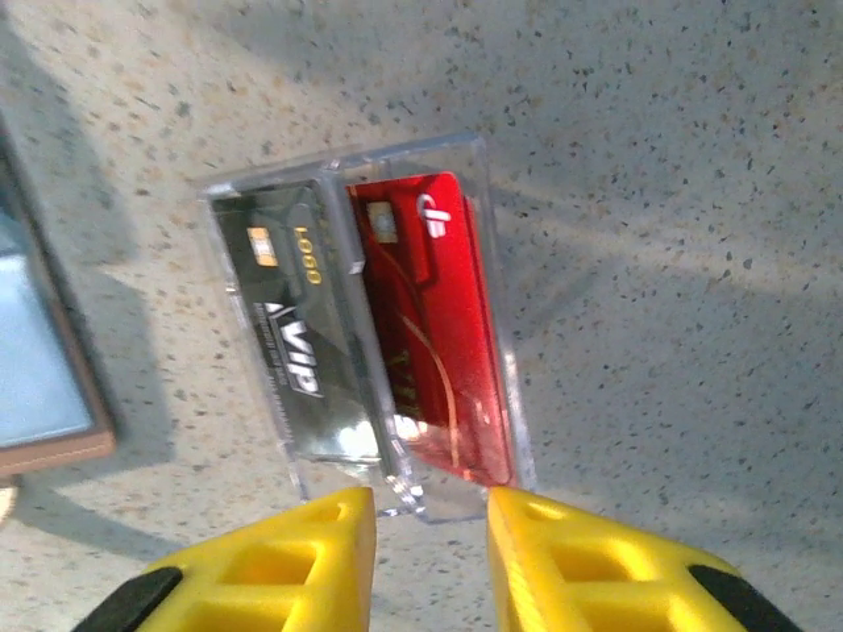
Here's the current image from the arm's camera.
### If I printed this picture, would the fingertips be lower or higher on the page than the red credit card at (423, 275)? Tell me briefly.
The fingertips are lower in the picture.

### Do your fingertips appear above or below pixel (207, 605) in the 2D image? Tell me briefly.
The fingertips appear above pixel (207, 605) in the 2D image.

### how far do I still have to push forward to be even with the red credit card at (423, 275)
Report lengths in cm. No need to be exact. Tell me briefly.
About 5 cm, forward only.

